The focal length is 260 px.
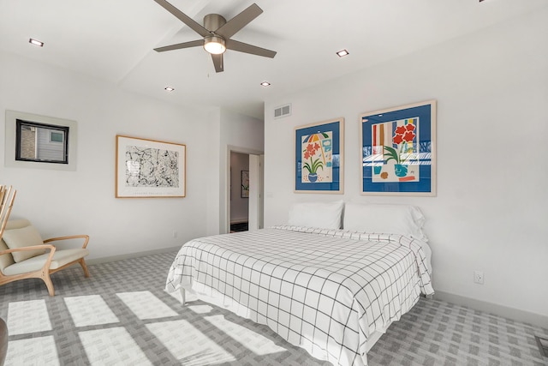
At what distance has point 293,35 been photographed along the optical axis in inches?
106

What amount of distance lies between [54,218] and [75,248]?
528mm

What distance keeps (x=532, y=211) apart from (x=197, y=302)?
10.8 feet

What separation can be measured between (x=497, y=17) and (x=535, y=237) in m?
2.07

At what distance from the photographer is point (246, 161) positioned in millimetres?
9062

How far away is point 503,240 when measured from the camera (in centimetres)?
246

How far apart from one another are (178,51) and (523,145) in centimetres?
370

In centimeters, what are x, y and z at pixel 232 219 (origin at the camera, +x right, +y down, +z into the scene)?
(-136, 118, 842)

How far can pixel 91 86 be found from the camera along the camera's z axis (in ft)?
12.9

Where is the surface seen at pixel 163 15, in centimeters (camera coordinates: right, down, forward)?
(-106, -161, 246)

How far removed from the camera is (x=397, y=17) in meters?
2.42

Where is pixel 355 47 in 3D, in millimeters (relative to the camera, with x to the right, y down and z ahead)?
(932, -1543, 2926)

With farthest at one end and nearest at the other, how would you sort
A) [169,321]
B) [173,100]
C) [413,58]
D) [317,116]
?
[173,100], [317,116], [413,58], [169,321]

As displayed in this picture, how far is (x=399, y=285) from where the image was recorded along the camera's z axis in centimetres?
190

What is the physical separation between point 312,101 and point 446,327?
321 centimetres

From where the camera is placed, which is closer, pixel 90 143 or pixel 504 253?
pixel 504 253

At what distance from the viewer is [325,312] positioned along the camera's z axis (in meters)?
1.48

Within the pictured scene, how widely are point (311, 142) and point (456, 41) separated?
204cm

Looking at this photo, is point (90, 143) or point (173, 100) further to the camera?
point (173, 100)

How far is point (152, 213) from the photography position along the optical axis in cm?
463

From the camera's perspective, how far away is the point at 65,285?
3.07m

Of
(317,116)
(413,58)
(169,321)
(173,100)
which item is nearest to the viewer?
(169,321)

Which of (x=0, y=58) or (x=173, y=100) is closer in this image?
(x=0, y=58)
